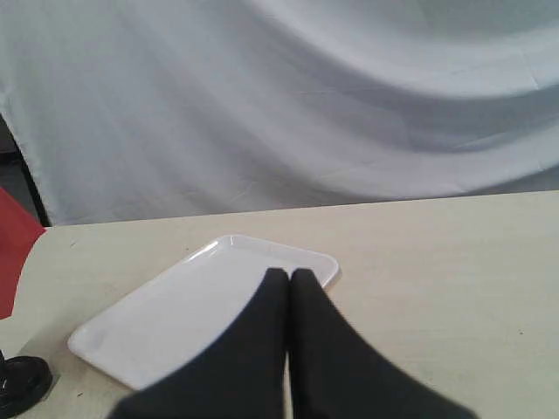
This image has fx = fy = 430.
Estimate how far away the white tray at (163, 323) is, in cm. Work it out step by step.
Real size ≈ 26.5 cm
Edges: (91, 364), (295, 248)
Apparent size = √((295 - 91)² + (364 - 248)²) = 235 px
Depth = focal length × real size / apparent size = 430 × 26.5 / 235 = 48.5 cm
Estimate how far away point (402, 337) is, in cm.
41.3
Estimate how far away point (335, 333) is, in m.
0.082
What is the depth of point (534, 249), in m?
0.529
